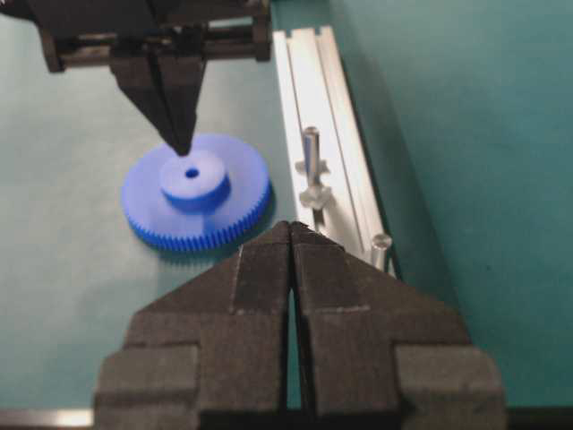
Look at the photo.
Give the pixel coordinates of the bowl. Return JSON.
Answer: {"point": null}
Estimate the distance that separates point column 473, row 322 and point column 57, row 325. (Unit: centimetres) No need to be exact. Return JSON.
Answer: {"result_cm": 30}
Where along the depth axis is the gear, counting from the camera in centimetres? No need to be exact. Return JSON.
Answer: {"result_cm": 46}
